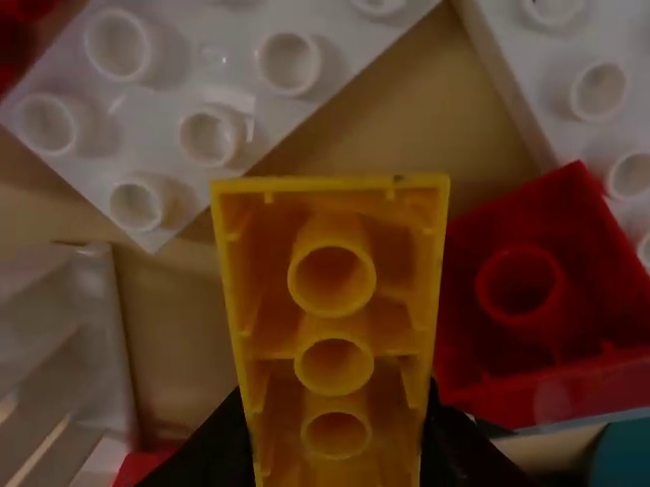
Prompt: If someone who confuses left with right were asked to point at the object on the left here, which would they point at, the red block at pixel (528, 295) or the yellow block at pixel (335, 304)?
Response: the red block

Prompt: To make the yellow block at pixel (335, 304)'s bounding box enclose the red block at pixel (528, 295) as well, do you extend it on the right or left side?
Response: right

